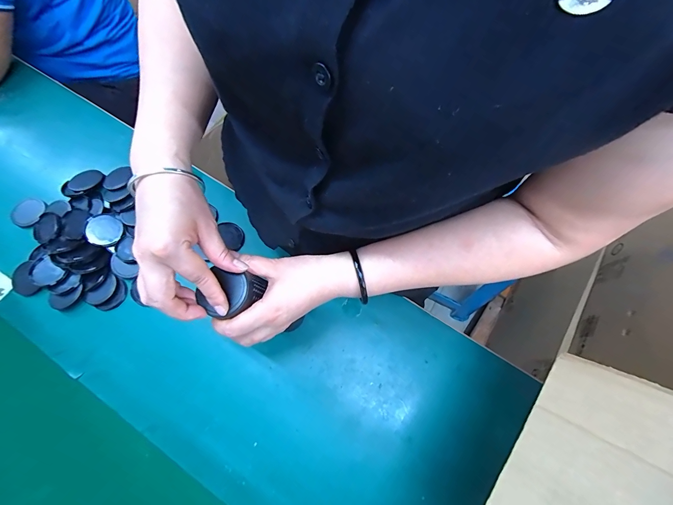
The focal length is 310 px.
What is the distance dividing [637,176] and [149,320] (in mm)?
551

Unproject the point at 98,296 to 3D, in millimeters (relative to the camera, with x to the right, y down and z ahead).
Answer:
(-353, 65, 454)

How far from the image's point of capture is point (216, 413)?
1.342 feet

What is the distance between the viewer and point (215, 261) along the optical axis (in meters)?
0.28

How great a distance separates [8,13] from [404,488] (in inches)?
40.47

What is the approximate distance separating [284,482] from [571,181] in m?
0.45

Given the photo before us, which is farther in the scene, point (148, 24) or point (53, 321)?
point (53, 321)

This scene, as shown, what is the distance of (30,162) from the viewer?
545mm

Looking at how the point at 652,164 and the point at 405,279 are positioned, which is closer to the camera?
the point at 652,164

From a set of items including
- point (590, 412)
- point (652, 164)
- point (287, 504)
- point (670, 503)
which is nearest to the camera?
point (652, 164)

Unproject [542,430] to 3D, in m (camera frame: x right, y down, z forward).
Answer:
(0.171, 0.148, 0.255)

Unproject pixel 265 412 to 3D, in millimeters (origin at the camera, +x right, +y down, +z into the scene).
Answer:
(-96, 217, 415)

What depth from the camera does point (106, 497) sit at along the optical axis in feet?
1.63

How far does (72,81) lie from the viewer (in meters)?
0.72

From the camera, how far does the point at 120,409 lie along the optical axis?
0.41 m

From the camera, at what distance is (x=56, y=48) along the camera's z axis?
670 mm

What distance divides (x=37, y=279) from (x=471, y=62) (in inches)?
23.65

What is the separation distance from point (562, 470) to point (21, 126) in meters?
0.92

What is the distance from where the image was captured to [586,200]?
201mm

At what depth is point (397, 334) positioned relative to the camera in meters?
0.45

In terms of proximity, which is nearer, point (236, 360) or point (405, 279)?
point (405, 279)

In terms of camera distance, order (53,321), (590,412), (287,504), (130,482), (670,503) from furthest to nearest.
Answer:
(130,482), (53,321), (287,504), (590,412), (670,503)

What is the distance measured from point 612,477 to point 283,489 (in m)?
0.34
